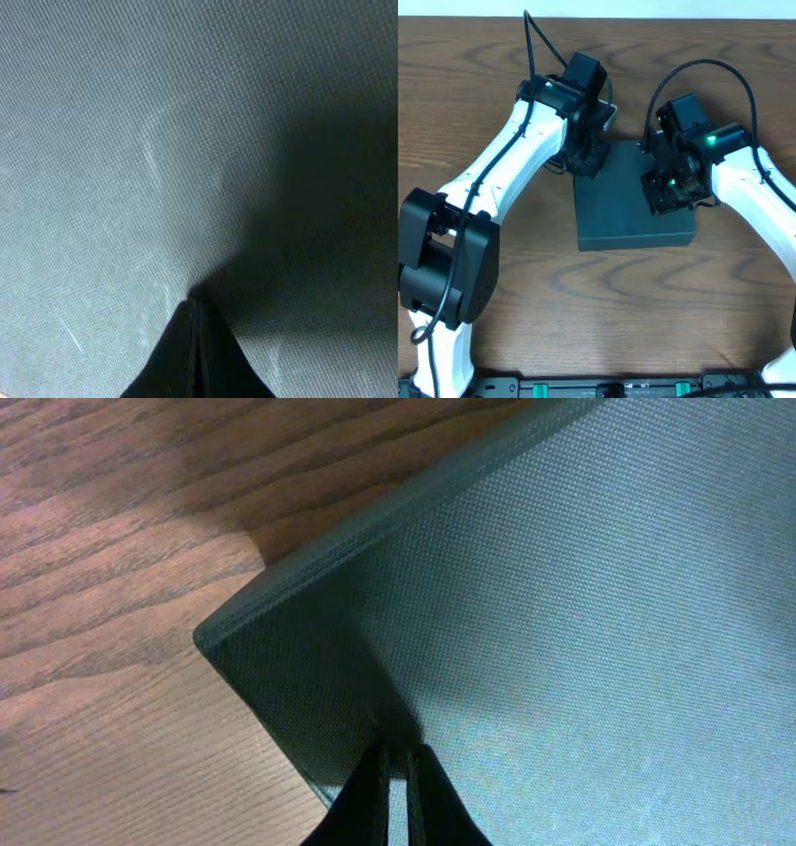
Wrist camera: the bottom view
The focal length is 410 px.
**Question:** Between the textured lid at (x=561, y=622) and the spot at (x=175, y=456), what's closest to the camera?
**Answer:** Between the textured lid at (x=561, y=622) and the spot at (x=175, y=456), the one more in the foreground is the textured lid at (x=561, y=622).

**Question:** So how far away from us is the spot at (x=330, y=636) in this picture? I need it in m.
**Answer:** In camera coordinates, the spot at (x=330, y=636) has a depth of 0.084 m.

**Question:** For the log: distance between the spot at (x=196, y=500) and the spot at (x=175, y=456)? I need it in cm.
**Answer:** The vector from the spot at (x=196, y=500) to the spot at (x=175, y=456) has a length of 1.6 cm.

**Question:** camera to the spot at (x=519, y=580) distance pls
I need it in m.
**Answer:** The spot at (x=519, y=580) is at a depth of 0.085 m.

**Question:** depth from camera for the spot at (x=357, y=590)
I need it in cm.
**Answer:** The spot at (x=357, y=590) is at a depth of 8.1 cm.

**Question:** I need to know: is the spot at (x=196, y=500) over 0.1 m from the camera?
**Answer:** yes

